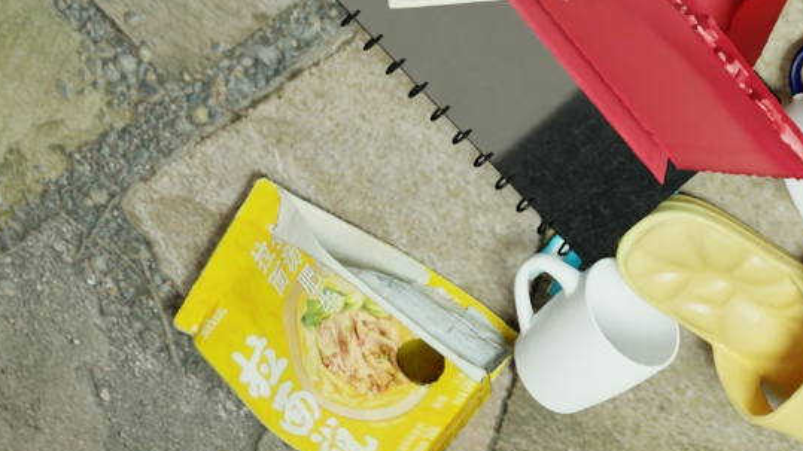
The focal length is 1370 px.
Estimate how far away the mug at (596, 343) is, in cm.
92.1
